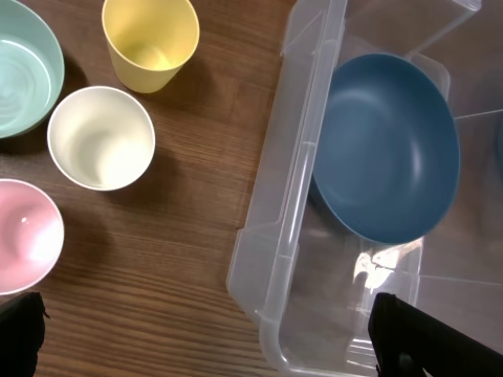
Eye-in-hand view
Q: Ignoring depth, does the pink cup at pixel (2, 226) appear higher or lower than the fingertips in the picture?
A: higher
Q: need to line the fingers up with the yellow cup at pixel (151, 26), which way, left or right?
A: left
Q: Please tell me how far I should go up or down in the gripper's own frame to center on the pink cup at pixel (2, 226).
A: 3.4 in down
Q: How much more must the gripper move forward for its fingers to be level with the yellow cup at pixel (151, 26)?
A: 11.3 in
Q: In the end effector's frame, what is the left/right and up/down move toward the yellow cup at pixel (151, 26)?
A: 2.2 in left, 2.7 in up
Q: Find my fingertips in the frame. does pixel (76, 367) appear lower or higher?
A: lower
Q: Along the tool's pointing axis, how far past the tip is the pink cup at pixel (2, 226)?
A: 7.0 in
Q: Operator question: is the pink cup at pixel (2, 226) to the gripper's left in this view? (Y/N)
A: Y
